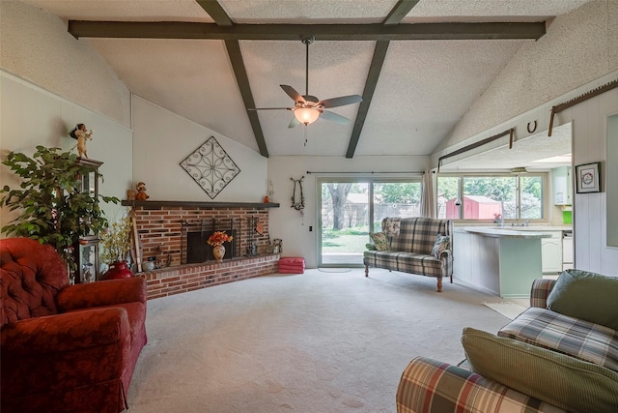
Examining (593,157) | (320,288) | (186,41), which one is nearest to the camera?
(593,157)

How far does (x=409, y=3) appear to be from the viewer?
104 inches

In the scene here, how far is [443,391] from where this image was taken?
2.98ft

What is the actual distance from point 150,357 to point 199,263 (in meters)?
2.26

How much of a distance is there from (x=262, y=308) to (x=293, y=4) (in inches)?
131

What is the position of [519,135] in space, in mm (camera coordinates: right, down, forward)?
(2602, -873, 3512)

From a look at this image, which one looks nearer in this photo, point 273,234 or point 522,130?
point 522,130

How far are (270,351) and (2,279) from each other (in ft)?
6.02

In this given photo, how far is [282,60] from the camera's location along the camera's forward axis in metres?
3.65

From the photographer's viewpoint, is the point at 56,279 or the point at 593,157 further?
the point at 593,157

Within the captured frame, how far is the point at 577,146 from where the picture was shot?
8.98 ft

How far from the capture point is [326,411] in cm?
170

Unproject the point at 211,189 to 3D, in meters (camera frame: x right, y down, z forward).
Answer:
(-1.68, -0.30, 4.92)

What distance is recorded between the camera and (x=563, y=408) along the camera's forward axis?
768mm

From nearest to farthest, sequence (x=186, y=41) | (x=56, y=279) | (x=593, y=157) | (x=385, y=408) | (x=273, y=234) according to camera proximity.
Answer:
(x=385, y=408) < (x=56, y=279) < (x=593, y=157) < (x=186, y=41) < (x=273, y=234)

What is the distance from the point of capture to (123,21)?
3.04 metres

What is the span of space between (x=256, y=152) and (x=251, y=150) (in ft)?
0.40

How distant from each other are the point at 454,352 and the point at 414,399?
1.73 meters

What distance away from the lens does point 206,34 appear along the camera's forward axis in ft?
10.0

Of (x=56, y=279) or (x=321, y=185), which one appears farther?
(x=321, y=185)

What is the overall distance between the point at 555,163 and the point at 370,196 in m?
3.42

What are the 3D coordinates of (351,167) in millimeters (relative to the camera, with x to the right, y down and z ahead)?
(862, -793, 5820)

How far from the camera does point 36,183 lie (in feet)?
7.29
